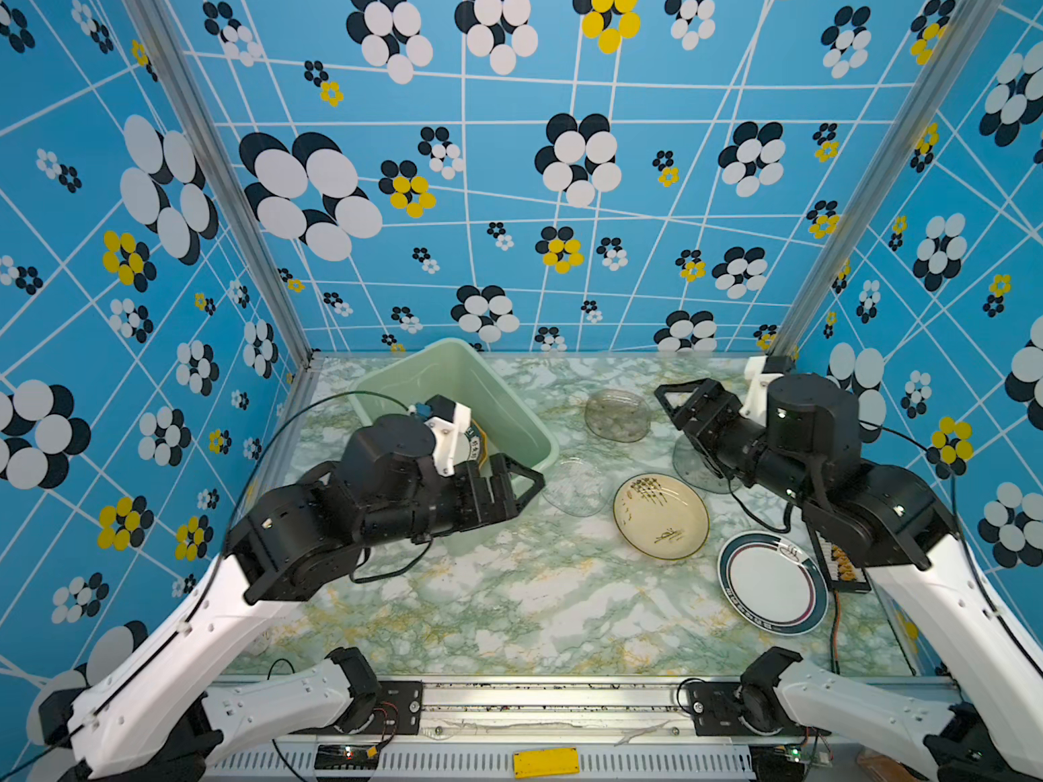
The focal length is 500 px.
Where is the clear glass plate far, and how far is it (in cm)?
(620, 415), 111.4 cm
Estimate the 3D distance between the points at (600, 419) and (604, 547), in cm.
29.9
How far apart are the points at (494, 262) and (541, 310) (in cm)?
17.6
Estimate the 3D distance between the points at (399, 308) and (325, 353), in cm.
25.1
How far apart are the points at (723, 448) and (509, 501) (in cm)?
24.5
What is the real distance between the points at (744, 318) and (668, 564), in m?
0.634
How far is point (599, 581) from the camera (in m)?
0.879
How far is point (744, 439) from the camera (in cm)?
51.8
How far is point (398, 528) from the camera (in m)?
0.452
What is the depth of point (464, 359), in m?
0.979
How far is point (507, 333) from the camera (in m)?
1.231
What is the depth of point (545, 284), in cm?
112.5
